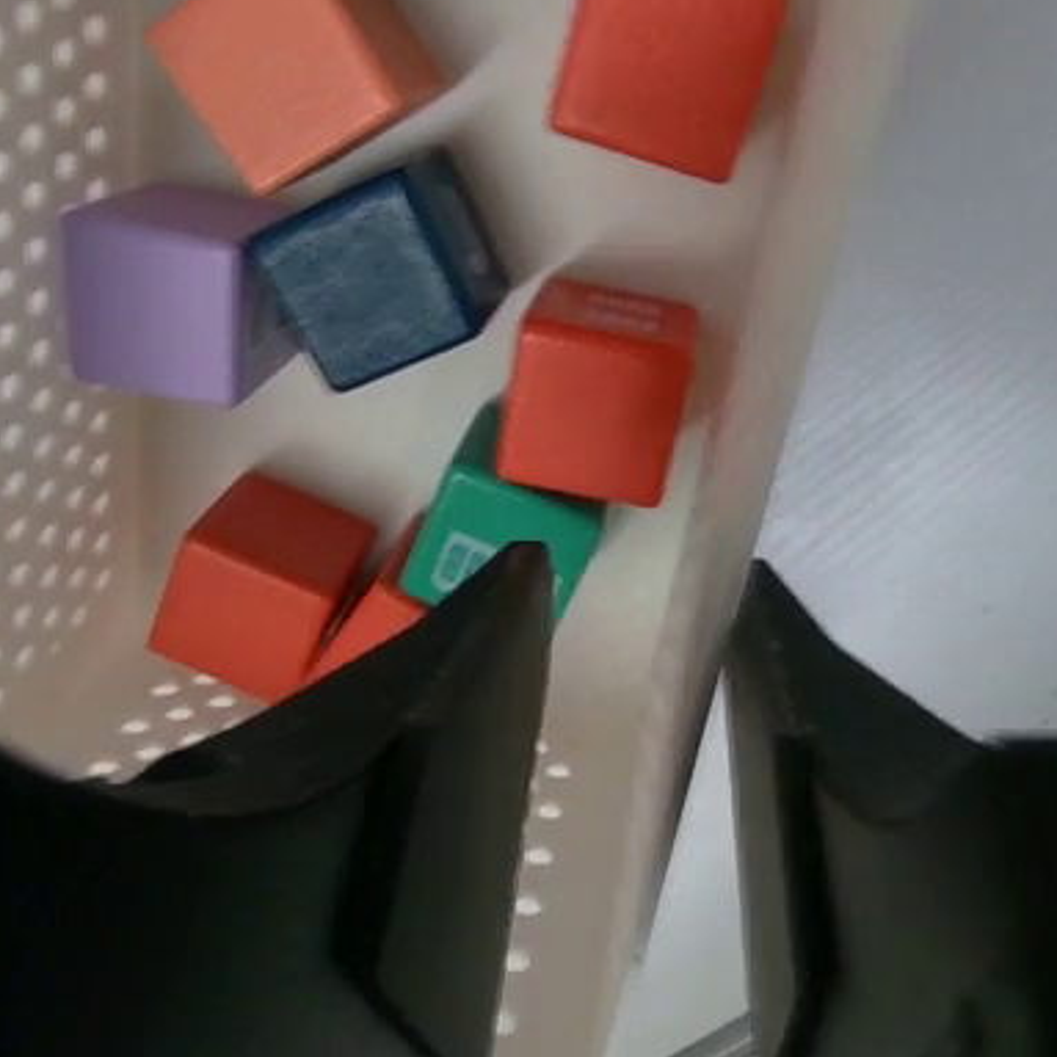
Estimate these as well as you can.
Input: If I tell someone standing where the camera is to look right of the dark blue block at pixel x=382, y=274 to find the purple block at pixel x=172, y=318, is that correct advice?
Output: No
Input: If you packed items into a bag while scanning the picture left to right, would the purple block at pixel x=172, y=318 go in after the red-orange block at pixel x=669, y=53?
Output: No
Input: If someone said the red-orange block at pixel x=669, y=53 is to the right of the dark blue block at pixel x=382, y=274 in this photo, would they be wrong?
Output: No
